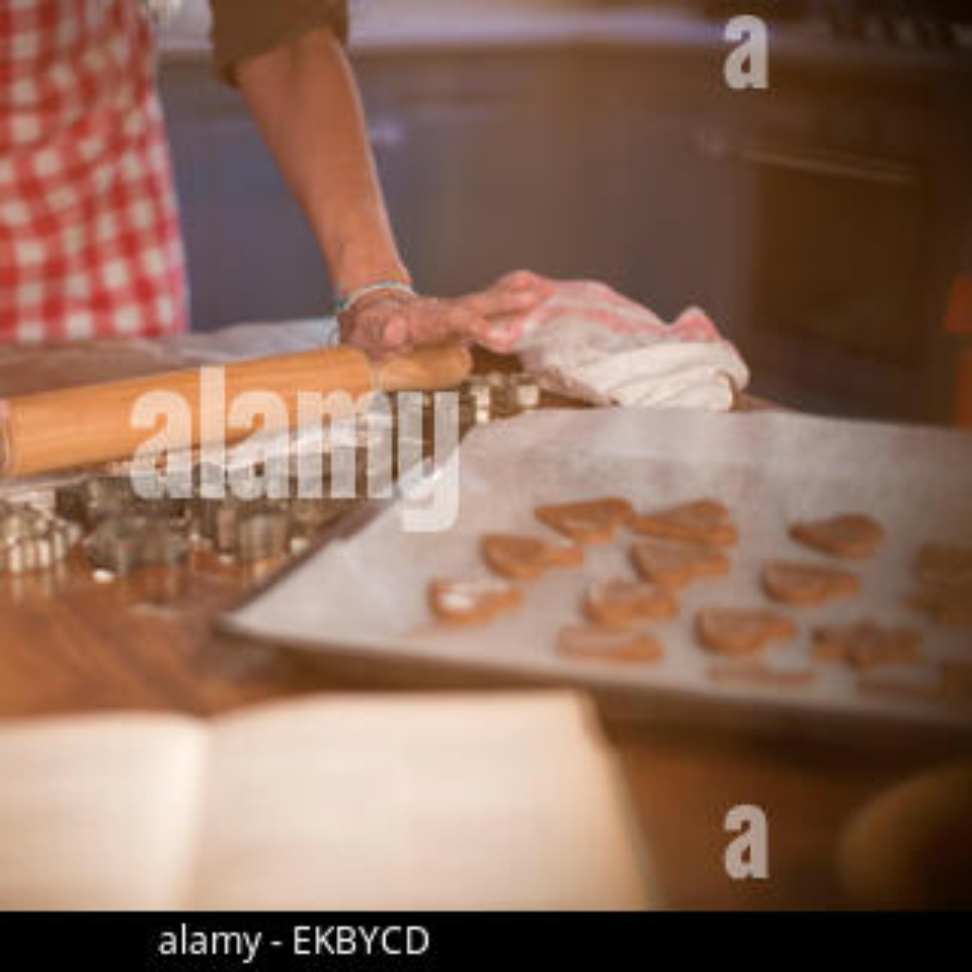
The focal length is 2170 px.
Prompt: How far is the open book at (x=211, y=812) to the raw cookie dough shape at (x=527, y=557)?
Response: Around 0.30 m

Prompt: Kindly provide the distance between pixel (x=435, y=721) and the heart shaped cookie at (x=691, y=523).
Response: Around 0.28 m

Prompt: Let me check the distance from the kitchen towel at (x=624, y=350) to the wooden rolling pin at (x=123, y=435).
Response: Around 0.41 m

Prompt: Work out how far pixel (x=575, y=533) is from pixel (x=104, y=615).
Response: Around 0.28 m

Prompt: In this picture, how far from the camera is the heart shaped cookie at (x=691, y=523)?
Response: Around 1.25 m

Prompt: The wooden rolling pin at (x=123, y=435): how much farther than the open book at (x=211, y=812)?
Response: Around 0.41 m

